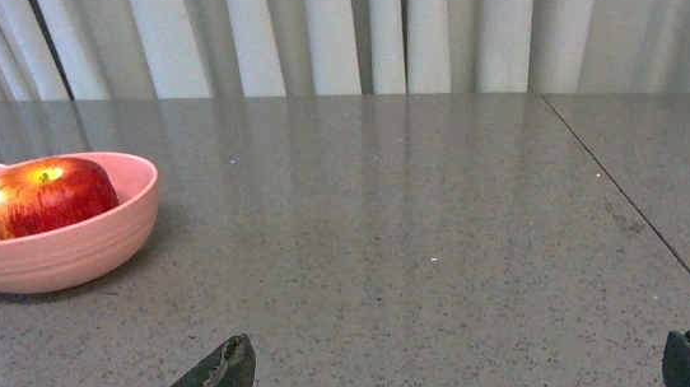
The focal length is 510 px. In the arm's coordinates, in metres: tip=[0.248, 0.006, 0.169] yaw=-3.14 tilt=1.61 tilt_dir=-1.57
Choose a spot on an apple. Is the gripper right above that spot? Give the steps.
Apple: at (52, 195)
Spot straight below the gripper: below the picture
Gap right in the picture ≈ -0.224 m
Gap up in the picture ≈ 0.200 m
Picture right, in the arm's axes = (cos(yaw), sin(yaw)) = (cos(-3.14), sin(-3.14)) = (-1.000, -0.002)
Picture up, in the arm's axes = (-sin(yaw), cos(yaw)) = (0.002, -1.000)
Move = gap right × picture right + gap up × picture up = -0.224 × (-1.000, -0.002) + 0.200 × (0.002, -1.000) = (0.224, -0.200) m
Target = tip + move = (0.248, 0.006) + (0.224, -0.200) = (0.472, -0.194) m
Distance to move = √(0.224² + (-0.200)²) = 0.300 m
Lined up (within 0.02 m)? 0.300 ≥ 0.02, so no
